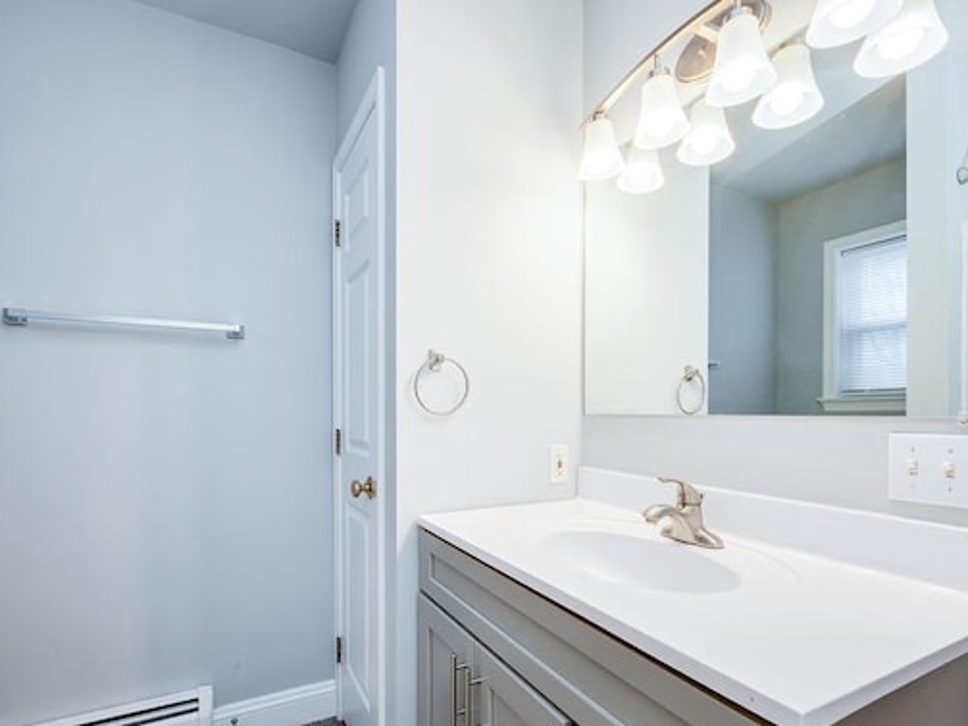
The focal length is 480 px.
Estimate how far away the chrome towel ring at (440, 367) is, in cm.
123.3
